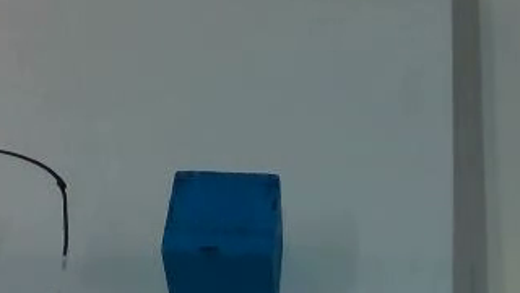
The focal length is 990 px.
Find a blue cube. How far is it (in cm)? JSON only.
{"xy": [223, 228], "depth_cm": 43.4}
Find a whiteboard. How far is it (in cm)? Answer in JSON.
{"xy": [36, 101], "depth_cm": 57.4}
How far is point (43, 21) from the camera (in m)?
0.623
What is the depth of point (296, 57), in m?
0.592
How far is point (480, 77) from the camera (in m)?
0.577
